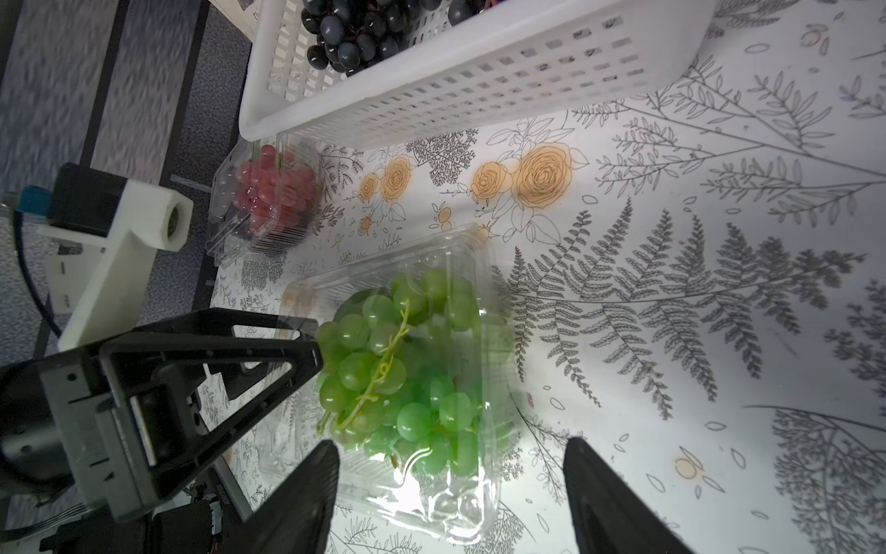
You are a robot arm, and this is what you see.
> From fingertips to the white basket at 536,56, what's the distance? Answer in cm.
Looks like 14.7 cm.
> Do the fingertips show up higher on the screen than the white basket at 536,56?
No.
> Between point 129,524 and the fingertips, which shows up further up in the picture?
In the picture, the fingertips appear further up.
